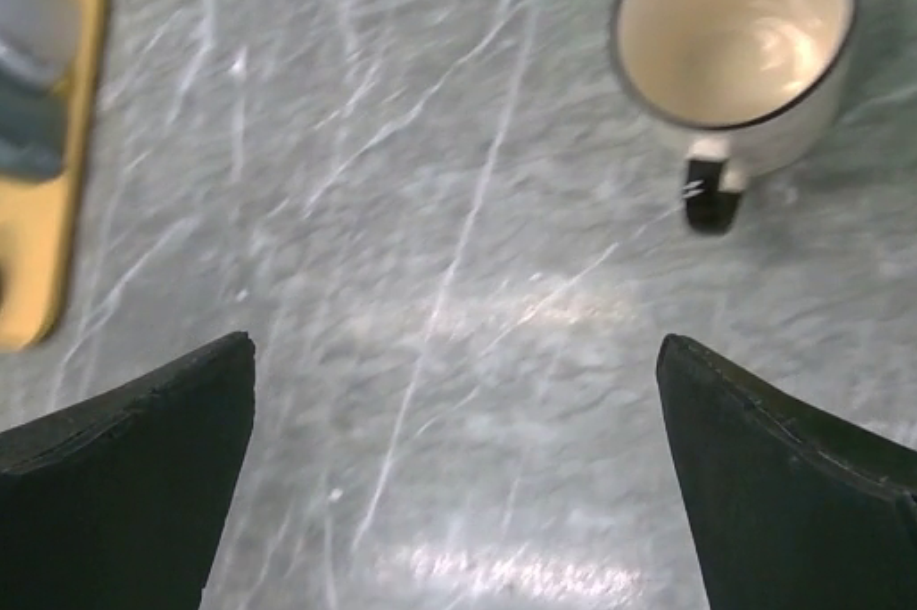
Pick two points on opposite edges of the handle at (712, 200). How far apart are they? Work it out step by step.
Real size ≈ 2.9 cm
Endpoints: (710, 235), (715, 160)
Size in the image = √((715 − 710)² + (235 − 160)²) = 75 px
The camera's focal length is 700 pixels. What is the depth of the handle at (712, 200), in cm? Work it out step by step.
Distance from the camera = focal length × real size / size in the image = 700 × 2.9 / 75 = 27.1 cm
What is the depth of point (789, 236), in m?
0.32
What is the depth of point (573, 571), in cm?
34.0
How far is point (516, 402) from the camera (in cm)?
36.5
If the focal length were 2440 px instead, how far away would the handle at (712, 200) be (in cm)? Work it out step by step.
Distance from the camera = focal length × real size / size in the image = 2440 × 2.9 / 75 = 94.3 cm
